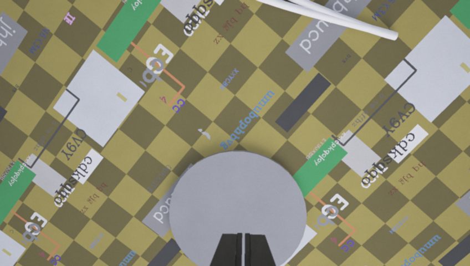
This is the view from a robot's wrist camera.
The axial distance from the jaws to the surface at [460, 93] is 87 millimetres.
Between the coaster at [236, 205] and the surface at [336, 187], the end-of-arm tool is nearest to the coaster.
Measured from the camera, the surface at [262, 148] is 185 millimetres away.
